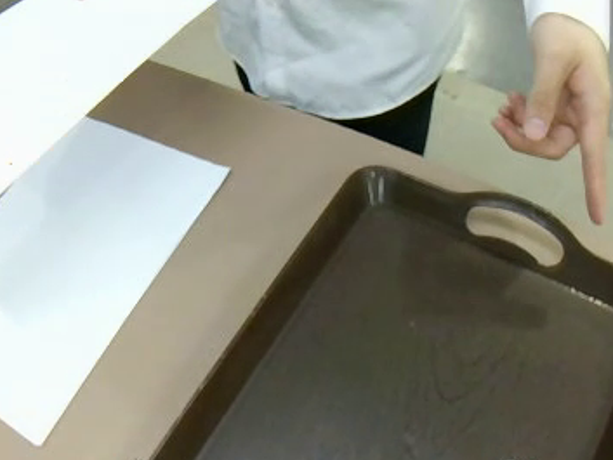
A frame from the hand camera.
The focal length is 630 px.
Pixel column 393, row 426 has a depth from the camera of 16.7 inches.
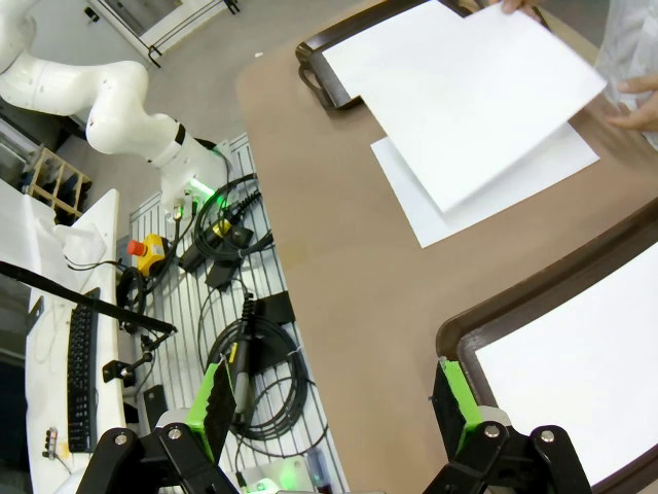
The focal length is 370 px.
Pixel column 317, row 309 has a depth from the camera of 20.3 inches.
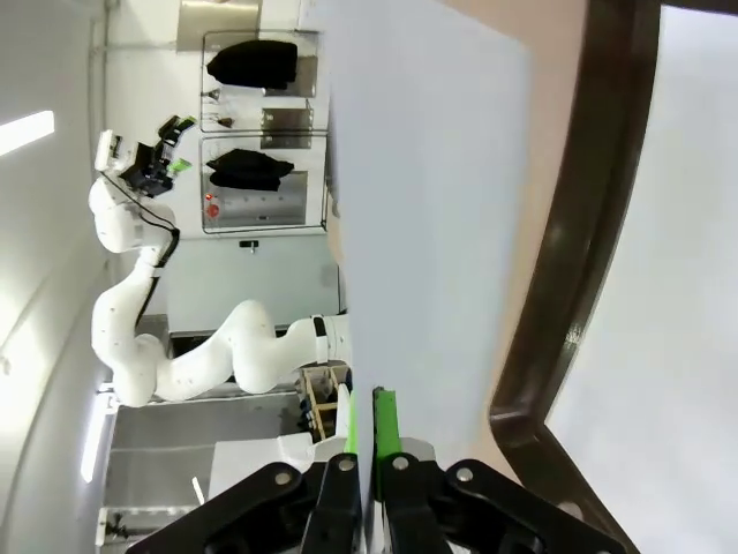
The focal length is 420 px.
Pixel column 197, row 25 has a depth from the camera of 130.1 inches.
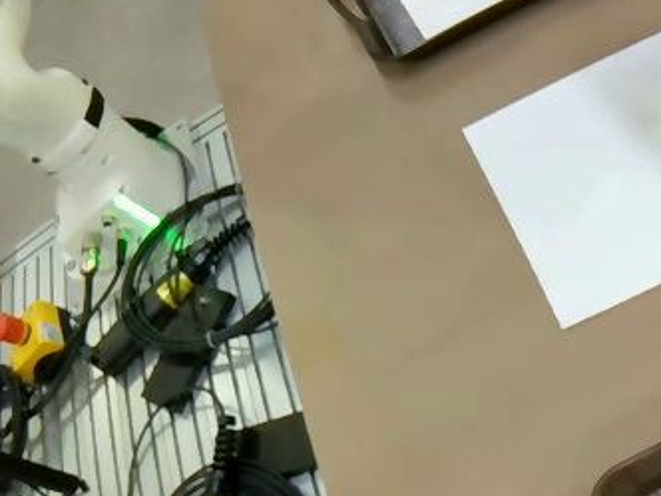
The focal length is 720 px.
Pixel column 14, row 172 has a depth from the camera of 113.4 inches.
